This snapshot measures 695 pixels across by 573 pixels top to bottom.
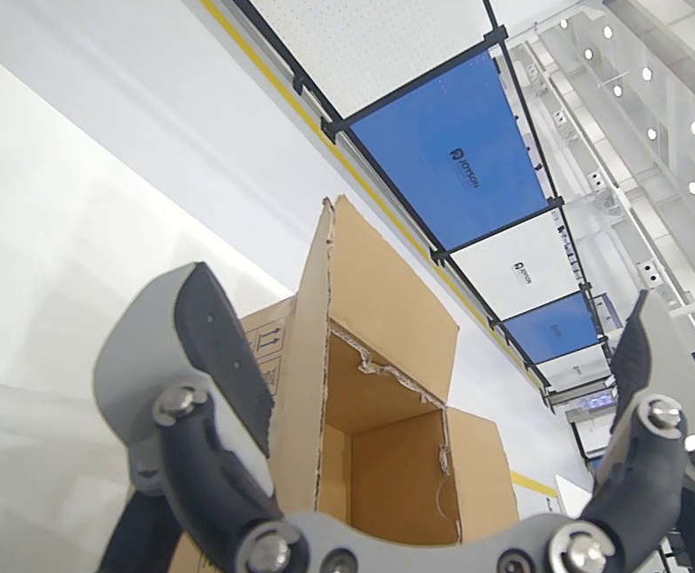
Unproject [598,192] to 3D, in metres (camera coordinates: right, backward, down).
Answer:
(4.554, -6.980, -1.728)

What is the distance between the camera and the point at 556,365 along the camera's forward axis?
200.92 inches

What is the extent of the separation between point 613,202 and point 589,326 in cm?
390.7

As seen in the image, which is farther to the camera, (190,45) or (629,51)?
(629,51)

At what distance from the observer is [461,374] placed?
297.2 cm

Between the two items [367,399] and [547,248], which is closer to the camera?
[367,399]

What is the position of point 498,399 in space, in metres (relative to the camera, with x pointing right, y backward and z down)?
(1.314, -3.550, 1.002)

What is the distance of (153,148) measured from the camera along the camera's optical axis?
1398 millimetres

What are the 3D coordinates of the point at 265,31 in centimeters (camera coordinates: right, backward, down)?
(-42.0, -215.2, -128.3)

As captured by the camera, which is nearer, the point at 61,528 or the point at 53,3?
the point at 61,528

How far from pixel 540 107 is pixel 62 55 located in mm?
8499

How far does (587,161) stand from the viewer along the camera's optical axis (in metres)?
7.19

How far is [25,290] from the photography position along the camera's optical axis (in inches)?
14.36

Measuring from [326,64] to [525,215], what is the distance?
1774mm

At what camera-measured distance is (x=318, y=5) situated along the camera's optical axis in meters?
2.04

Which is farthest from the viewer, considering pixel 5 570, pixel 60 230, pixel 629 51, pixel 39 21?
pixel 629 51

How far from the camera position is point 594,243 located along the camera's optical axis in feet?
22.59

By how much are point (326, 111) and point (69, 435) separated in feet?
7.93

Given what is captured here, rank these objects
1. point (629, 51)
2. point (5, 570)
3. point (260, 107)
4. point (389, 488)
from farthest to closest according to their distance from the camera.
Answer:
1. point (629, 51)
2. point (260, 107)
3. point (389, 488)
4. point (5, 570)

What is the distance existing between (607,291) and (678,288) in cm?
142.9

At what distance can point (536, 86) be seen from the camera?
25.954ft

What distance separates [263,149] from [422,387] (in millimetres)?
1652

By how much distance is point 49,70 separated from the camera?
1.19 m
